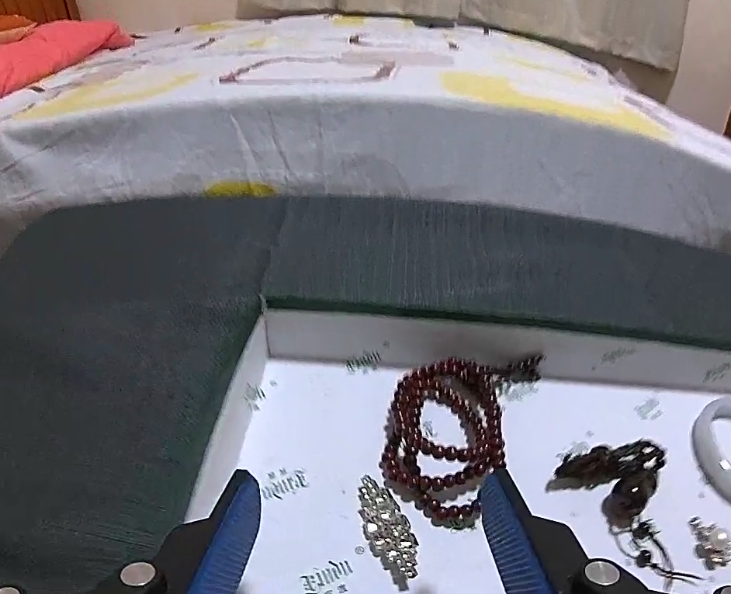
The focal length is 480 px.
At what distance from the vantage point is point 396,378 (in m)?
0.221

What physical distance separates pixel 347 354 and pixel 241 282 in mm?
112

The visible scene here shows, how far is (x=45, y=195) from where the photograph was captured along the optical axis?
458 millimetres

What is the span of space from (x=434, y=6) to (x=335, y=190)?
55.47 inches

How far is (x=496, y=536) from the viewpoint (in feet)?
0.326

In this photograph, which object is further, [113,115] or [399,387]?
[113,115]

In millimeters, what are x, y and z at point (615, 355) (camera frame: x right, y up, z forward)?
(125, -26, 214)

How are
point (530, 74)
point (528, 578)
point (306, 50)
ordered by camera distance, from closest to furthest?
point (528, 578)
point (530, 74)
point (306, 50)

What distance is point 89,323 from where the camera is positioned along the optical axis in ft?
0.823

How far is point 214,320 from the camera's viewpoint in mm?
256

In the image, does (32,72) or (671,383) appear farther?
(32,72)

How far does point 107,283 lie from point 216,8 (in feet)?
5.749

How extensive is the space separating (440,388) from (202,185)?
0.343 meters

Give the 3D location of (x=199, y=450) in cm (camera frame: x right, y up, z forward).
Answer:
(-5.8, -5.2, 15.2)

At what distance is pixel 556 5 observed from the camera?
4.531ft

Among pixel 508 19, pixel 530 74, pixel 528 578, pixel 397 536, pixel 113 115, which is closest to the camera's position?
pixel 528 578

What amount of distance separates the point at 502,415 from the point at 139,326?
198 mm

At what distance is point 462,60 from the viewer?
69.9 centimetres

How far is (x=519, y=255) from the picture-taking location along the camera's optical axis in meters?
0.355

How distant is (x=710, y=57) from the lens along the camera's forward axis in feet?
4.668

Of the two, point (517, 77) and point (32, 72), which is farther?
point (32, 72)

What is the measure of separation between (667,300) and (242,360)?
1.038ft

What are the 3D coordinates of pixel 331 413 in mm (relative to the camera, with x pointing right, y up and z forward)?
(-15, -50, 203)
